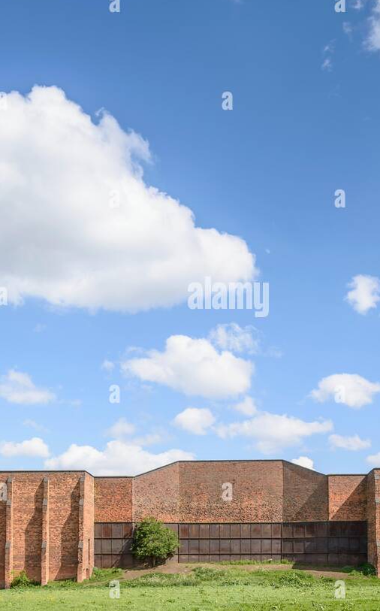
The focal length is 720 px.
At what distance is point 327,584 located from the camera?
151 ft

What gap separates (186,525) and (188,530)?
463mm

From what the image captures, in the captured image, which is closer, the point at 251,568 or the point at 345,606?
the point at 345,606

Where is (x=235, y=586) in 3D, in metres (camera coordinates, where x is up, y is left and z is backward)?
(-16.04, -2.58, -40.39)

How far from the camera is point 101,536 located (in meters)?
59.0

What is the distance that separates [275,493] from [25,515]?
66.3ft

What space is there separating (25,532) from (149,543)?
963 cm

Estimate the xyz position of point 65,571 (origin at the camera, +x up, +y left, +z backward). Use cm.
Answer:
(-2041, 946, -5498)

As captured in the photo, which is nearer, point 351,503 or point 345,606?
point 345,606

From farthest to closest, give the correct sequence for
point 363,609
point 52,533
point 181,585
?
point 52,533 → point 181,585 → point 363,609

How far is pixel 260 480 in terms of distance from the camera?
197 feet

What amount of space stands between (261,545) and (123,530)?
37.4ft

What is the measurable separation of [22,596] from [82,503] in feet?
71.5

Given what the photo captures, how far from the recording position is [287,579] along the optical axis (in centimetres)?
4809

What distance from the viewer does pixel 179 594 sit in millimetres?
31931

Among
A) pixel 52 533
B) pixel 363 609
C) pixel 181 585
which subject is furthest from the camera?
pixel 52 533

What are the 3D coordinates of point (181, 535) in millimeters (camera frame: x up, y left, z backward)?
(-19112, 701, -59138)

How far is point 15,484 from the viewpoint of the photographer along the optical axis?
2228 inches

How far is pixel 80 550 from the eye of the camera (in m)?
54.6

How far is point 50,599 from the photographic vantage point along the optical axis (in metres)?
31.0

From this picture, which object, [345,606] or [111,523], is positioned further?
[111,523]

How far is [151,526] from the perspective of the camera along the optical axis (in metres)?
57.4

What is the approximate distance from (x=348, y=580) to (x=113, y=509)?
66.5ft
